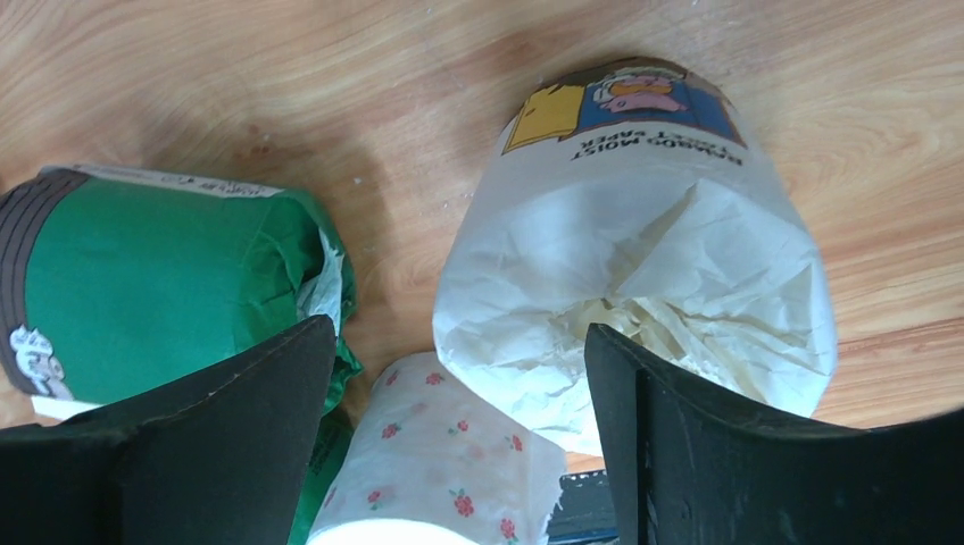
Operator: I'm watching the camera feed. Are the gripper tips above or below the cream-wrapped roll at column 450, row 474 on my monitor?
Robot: Above
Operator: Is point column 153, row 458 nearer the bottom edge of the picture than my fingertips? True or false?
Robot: True
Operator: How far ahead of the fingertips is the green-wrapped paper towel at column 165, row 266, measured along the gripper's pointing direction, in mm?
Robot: 38 mm
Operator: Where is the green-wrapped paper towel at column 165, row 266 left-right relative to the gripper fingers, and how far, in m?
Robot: 0.114 m to the left
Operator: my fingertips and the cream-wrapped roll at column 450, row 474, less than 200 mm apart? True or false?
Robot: True
